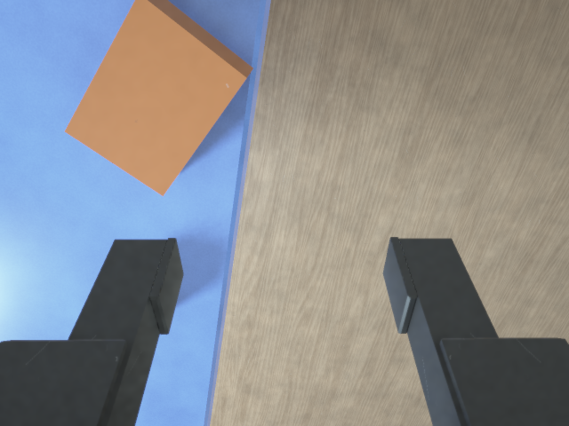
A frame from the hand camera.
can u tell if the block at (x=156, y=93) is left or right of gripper left
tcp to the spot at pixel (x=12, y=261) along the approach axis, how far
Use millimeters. 80
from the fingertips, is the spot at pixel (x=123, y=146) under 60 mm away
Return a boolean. False
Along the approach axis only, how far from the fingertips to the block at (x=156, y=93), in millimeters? 71
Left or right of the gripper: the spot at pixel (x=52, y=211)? left
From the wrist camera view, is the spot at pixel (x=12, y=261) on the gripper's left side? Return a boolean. True
